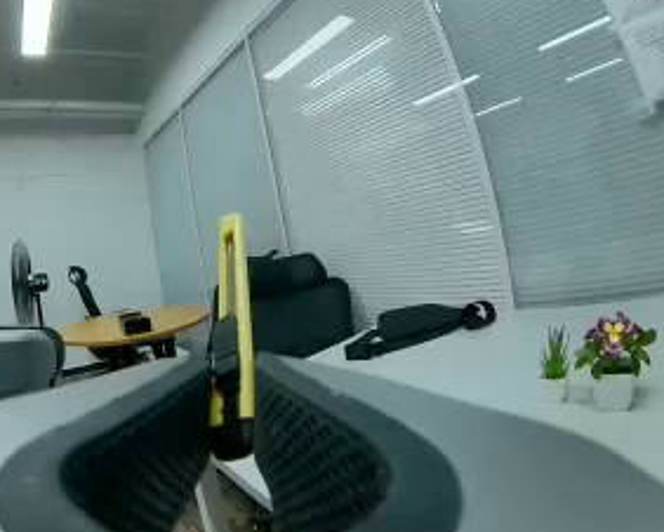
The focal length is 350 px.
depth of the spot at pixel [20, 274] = 2.20 m
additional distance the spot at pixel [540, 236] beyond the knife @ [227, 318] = 0.98 m
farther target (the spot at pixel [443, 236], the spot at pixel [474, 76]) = the spot at pixel [443, 236]
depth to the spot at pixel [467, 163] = 1.20 m
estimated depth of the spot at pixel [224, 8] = 1.87 m
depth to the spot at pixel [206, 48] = 2.11 m
